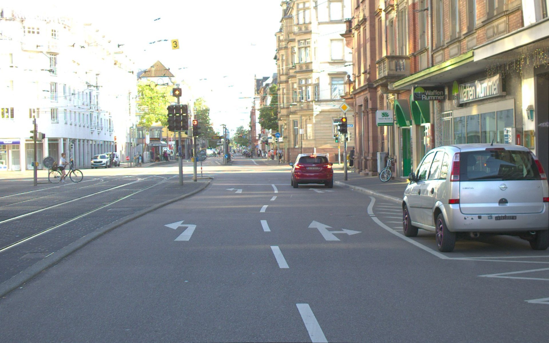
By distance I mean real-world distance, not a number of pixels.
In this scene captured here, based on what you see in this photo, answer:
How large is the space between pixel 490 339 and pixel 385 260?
5606 millimetres

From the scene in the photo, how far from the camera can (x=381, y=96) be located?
5113 centimetres

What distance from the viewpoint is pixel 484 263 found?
13401mm

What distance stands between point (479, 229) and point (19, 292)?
22.8 feet

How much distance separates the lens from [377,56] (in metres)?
51.8

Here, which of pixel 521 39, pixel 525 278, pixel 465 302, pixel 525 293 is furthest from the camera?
pixel 521 39

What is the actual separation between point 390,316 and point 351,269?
364cm

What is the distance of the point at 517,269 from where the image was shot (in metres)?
12.6

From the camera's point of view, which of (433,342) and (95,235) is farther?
(95,235)

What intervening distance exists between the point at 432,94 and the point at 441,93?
0.31 metres

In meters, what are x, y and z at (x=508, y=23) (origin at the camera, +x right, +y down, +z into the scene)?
(6.42, -3.92, 26.71)

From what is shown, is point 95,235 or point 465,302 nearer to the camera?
point 465,302

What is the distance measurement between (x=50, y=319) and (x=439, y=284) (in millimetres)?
4700

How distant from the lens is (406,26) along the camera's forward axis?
4326 centimetres

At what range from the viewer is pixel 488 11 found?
28.8 metres

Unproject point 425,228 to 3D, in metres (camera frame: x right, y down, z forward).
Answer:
(2.69, 1.05, 17.19)

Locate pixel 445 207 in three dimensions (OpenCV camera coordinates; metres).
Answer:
(2.65, 0.61, 15.02)

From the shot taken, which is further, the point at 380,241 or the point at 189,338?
the point at 380,241

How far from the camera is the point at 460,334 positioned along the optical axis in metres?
8.20

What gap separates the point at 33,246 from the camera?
48.9 feet

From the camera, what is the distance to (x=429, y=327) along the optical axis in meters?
8.60

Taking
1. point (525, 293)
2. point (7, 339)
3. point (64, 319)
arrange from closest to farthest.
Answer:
point (7, 339) → point (64, 319) → point (525, 293)

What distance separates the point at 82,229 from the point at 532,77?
496 inches
